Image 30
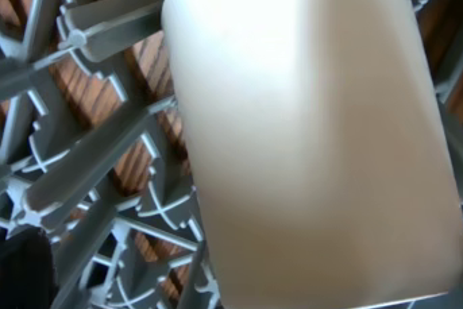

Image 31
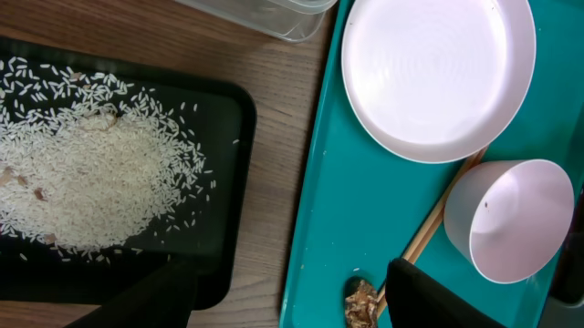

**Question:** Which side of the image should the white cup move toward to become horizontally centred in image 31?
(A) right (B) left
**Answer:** B

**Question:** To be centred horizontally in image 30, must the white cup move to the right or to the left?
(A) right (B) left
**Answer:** B

